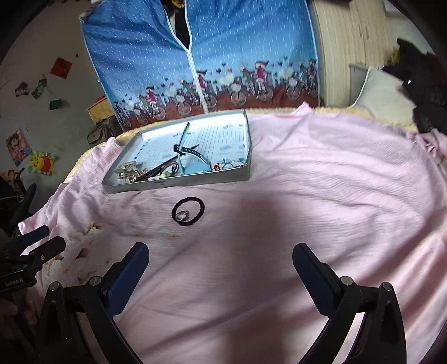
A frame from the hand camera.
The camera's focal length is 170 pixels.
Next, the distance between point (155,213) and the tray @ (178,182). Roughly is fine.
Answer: around 3 in
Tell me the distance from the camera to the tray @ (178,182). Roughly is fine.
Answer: around 12 in
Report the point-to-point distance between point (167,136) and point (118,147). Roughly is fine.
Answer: around 6 in
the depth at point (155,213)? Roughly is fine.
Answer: around 11 in
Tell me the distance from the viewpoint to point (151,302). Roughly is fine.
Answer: around 6 in
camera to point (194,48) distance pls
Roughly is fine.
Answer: around 28 in
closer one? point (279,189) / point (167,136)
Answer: point (279,189)
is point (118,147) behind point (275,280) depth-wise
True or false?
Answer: true
